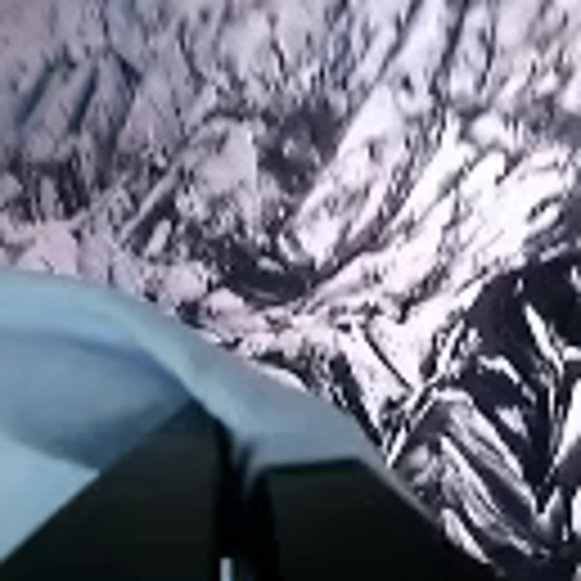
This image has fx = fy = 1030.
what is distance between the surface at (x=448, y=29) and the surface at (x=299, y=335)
~20.0cm
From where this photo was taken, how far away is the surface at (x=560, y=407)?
The surface at (x=560, y=407) sits about 52.2cm away.
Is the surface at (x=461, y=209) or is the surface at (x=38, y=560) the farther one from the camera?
The surface at (x=461, y=209) is further.
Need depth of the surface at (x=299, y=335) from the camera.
Close to 59.3cm.
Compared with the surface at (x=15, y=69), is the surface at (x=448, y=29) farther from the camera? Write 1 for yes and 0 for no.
0
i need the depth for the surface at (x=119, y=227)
About 66.8cm.
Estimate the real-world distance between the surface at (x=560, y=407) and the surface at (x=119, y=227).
Roughly 30.2cm.
